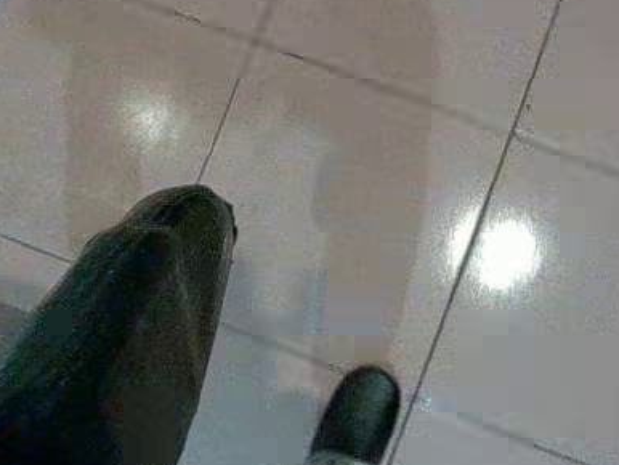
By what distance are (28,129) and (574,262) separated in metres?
0.58

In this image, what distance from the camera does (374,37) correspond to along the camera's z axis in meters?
0.68

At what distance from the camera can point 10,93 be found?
714 millimetres

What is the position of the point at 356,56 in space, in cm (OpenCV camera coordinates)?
(5.0, -18.5, 67.8)

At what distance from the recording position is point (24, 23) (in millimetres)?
717

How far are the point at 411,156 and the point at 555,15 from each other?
0.22 m

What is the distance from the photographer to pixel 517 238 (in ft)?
2.13

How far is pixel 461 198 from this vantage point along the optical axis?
65.8 cm

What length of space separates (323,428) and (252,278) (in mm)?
163

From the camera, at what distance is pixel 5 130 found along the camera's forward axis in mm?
712

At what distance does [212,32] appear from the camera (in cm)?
69.7

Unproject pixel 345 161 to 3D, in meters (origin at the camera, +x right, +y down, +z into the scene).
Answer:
(0.038, -0.074, 0.673)

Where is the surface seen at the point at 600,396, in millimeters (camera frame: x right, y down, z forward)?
(288, 163, 628)

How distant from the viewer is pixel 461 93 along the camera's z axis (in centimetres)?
66.4

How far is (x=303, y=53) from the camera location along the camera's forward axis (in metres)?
0.68

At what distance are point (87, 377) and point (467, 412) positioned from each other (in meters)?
0.63

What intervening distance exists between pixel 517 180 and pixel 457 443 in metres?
0.27

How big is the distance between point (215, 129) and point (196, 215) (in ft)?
2.01
